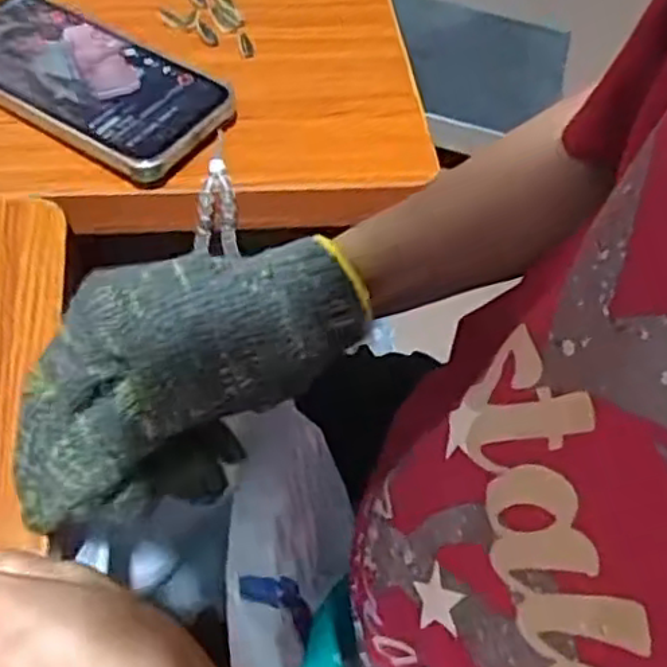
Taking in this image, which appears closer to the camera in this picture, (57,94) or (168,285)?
(168,285)

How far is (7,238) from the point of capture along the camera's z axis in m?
0.398

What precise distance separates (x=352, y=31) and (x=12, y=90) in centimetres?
21.3

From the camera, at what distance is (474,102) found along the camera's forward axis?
118.5cm

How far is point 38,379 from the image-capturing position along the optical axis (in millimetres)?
286

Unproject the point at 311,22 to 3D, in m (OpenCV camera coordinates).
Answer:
(-0.015, -0.198, 0.526)

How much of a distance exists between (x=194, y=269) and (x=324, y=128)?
0.208m

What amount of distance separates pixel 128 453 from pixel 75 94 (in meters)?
0.242

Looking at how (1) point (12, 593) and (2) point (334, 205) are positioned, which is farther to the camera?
(2) point (334, 205)

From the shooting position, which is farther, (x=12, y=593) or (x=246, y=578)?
(x=246, y=578)

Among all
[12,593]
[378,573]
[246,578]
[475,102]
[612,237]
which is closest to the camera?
[612,237]

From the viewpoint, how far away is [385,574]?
0.266 m

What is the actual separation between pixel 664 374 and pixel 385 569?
0.411 feet

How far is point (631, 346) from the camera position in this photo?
0.183m

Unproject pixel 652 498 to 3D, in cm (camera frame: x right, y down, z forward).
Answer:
(6.7, 3.5, 17.5)

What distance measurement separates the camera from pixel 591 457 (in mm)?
191

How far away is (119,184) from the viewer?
42.7 centimetres

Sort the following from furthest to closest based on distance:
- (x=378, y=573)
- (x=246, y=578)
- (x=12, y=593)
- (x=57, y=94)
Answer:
1. (x=57, y=94)
2. (x=246, y=578)
3. (x=378, y=573)
4. (x=12, y=593)

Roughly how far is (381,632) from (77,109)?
0.308 metres

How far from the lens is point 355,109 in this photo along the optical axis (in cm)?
48.2

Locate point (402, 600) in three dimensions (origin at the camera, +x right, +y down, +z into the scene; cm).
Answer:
(2.1, 8.4, 25.6)

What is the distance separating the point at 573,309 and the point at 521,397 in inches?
1.11

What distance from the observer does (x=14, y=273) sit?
386 mm
